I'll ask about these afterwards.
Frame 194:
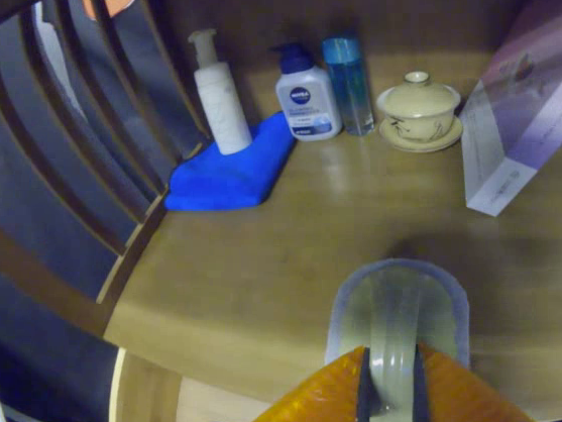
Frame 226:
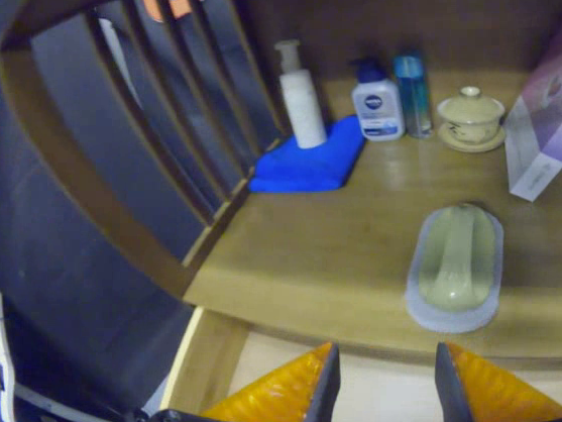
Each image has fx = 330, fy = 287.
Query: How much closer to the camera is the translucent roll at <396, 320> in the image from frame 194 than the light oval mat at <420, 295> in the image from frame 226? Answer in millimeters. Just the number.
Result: 93
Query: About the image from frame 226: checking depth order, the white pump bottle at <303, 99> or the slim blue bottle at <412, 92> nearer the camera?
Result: slim blue bottle
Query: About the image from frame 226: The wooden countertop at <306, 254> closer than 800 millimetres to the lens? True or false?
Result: true
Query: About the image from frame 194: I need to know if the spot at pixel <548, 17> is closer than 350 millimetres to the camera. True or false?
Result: true
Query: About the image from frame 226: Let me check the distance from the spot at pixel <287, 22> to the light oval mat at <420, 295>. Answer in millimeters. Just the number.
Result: 427
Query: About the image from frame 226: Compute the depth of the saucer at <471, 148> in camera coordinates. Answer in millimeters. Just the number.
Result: 337
